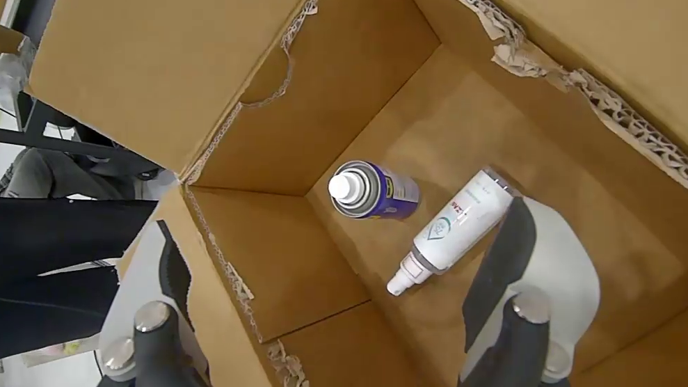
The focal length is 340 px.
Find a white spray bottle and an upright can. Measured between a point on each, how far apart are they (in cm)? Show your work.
White spray bottle: pixel (451, 226), depth ≈ 27.0 cm
Upright can: pixel (373, 192), depth ≈ 25.9 cm
Offset in the image plane ≈ 6.9 cm
Depth offset = 27.0 - 25.9 = 1.1 cm
Distance = √(offset in the image plane² + depth offset²) = √(6.9² + 1.1²) = 7.0 cm
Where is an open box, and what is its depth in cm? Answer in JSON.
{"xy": [344, 48], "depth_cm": 26.7}
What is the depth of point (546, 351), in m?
0.070
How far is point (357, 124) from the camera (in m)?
0.354
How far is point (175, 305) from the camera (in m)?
0.085
